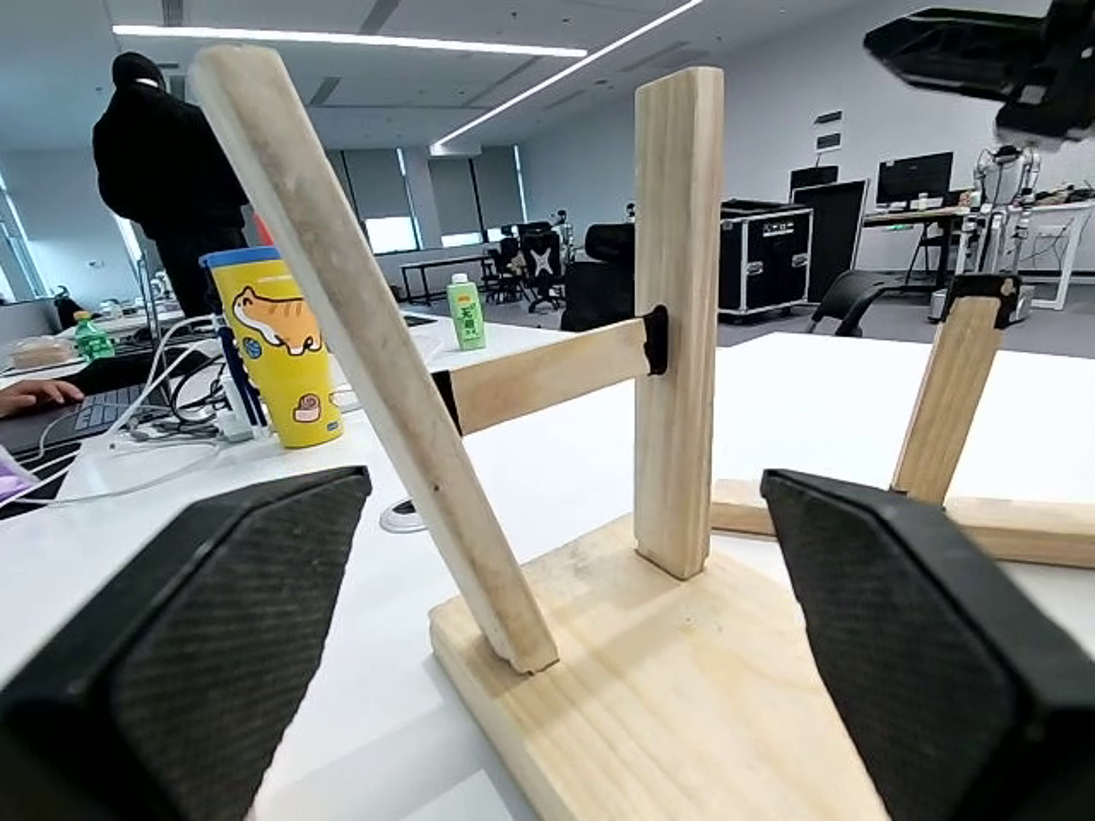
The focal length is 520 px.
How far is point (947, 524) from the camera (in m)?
0.064
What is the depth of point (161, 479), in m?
0.532
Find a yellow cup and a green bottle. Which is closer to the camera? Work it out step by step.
Yellow cup: pixel (279, 341), depth: about 54.0 cm
Green bottle: pixel (466, 308), depth: about 98.8 cm
Depths: 54.0 < 98.8
Answer: yellow cup
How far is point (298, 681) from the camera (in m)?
0.074
